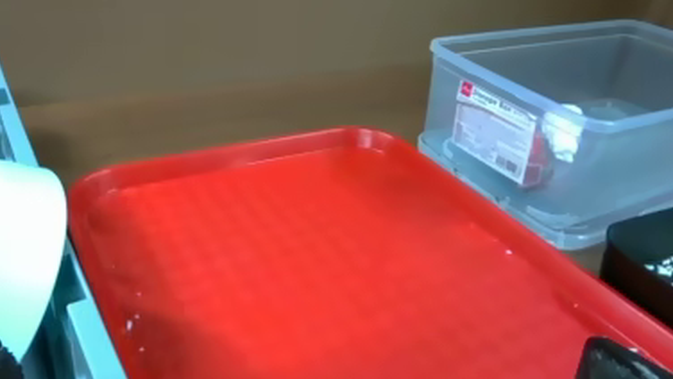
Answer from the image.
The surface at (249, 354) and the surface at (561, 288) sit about 21.4 cm from each other.
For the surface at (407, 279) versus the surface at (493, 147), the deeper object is the surface at (493, 147).
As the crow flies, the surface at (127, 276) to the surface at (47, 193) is 14.0 cm.
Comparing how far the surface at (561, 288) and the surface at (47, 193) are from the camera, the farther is the surface at (561, 288).
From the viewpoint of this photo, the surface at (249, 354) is 31.6 cm away.
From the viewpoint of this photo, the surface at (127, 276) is 35.4 cm away.
